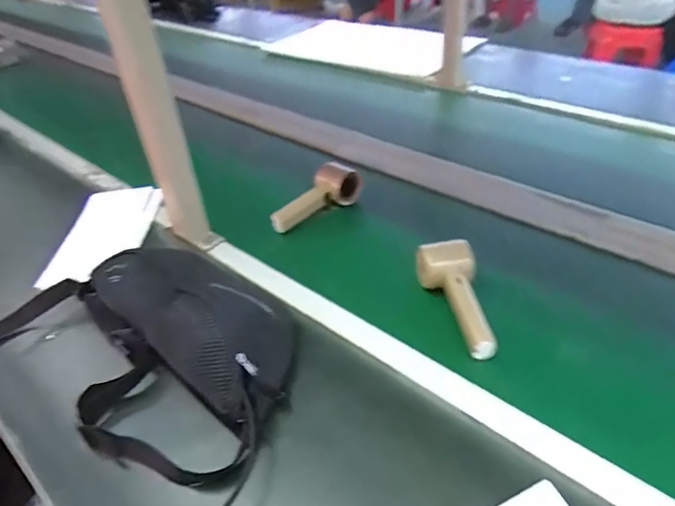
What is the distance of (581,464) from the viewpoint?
0.41 meters

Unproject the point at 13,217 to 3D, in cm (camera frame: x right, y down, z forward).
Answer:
(-74.1, -8.2, 107.4)

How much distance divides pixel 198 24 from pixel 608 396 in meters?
1.70

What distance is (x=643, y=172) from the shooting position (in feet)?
3.20

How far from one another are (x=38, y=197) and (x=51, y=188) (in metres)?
0.06

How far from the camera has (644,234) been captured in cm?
63.1

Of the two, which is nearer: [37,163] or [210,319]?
[210,319]

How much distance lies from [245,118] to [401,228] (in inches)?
20.38

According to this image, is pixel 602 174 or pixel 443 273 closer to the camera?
pixel 443 273

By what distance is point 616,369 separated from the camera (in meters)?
0.56

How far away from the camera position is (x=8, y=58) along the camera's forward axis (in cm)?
140.5

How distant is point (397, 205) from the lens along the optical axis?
741 mm

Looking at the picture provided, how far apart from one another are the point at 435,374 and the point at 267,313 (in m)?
0.19

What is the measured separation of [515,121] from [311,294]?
0.77m

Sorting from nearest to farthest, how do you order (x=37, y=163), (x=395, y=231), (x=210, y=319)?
(x=210, y=319), (x=395, y=231), (x=37, y=163)

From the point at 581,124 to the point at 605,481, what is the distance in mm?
837

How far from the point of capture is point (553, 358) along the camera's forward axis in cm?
56.3

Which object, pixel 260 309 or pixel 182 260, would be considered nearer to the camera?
pixel 260 309

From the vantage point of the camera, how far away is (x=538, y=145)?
112.8 centimetres

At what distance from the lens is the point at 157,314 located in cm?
49.2

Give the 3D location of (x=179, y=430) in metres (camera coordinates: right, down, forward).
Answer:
(-0.155, 0.175, 0.462)

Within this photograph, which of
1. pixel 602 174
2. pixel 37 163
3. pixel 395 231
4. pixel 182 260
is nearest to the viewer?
pixel 182 260

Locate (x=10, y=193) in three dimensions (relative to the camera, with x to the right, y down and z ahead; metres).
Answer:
(-0.722, -0.132, 1.038)
